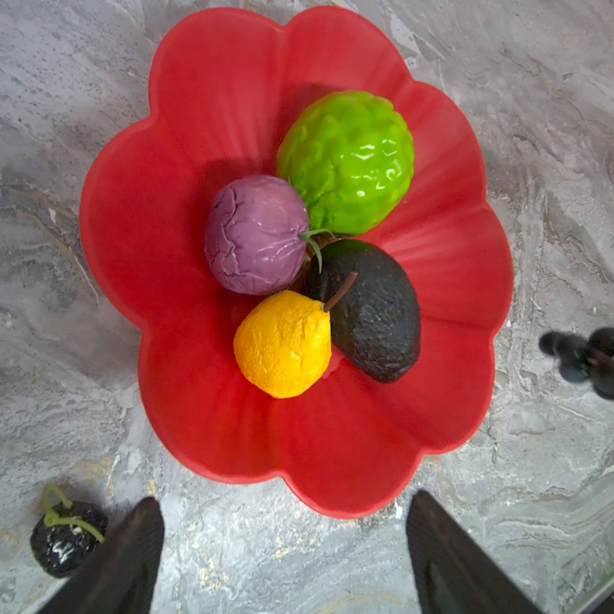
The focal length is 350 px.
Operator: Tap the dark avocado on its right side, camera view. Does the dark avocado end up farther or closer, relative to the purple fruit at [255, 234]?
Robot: closer
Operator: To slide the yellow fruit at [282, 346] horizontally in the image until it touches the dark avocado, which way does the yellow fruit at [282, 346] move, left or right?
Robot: right
